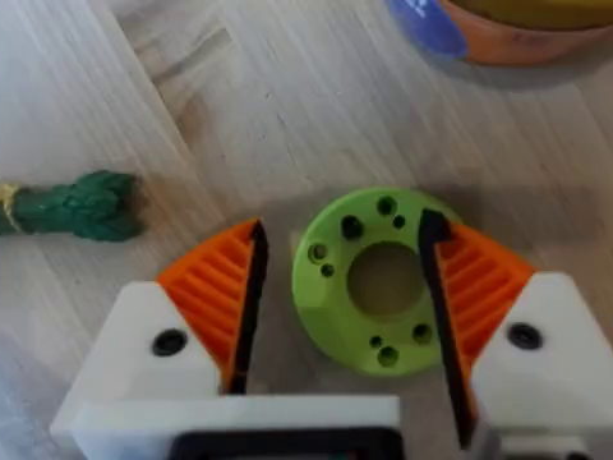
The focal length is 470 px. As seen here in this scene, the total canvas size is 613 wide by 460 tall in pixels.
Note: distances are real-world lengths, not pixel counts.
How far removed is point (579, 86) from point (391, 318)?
153 mm

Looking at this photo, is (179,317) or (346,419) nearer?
(346,419)

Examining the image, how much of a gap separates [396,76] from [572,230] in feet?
0.392

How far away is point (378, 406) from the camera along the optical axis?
0.356ft

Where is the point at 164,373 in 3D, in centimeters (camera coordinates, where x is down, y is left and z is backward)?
(4.0, 4.0, -13.4)

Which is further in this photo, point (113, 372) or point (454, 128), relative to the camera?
point (454, 128)

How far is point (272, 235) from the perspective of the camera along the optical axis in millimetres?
240

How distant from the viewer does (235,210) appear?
0.790 feet

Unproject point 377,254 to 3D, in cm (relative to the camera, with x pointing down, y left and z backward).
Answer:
(1.2, -3.5, -23.1)

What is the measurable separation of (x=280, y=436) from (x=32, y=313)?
19.5 centimetres

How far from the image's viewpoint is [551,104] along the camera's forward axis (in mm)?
232

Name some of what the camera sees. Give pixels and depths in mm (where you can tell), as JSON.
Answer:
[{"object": "vegetable", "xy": [31, 208], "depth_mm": 223}, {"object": "lime-green ring", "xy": [379, 277]}]

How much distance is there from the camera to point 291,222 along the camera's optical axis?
0.239 m

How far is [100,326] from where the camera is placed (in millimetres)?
246

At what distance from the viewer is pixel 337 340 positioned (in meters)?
0.218

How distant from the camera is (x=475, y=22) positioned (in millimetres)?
163

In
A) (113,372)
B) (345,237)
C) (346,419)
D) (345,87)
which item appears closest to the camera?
(346,419)

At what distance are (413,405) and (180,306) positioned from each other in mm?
136
